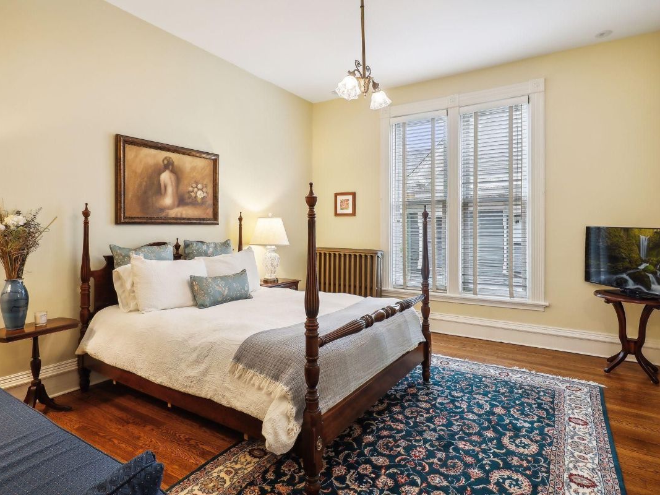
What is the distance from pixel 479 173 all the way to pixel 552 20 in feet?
5.01

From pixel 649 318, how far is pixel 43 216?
507 cm

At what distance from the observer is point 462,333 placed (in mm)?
4355

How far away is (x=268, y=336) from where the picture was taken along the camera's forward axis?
6.68 ft

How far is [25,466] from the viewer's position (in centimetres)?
115

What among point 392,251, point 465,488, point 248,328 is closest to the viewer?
point 465,488

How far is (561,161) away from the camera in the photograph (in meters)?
3.78

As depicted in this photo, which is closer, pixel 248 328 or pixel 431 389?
pixel 248 328

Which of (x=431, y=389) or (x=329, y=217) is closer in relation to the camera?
(x=431, y=389)

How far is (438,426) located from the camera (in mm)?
2344

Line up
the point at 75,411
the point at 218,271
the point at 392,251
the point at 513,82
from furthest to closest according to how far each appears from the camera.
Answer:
the point at 392,251, the point at 513,82, the point at 218,271, the point at 75,411

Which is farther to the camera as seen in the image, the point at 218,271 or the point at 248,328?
the point at 218,271

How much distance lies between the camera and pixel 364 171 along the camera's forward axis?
4994 mm

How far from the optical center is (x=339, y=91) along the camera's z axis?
2485 mm

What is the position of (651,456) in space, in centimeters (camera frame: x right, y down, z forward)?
(172, 112, 199)

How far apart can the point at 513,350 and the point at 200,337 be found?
3.11 meters

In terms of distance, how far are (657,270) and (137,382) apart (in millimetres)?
3961

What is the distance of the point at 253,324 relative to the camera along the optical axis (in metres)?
2.31

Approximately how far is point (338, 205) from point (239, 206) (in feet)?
4.79

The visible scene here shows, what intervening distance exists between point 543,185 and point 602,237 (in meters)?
0.78

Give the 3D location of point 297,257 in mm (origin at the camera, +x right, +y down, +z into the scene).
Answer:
(-443, 131, 5192)

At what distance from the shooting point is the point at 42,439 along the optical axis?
1.30m

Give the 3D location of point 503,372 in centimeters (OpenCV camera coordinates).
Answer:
(147, 107, 319)
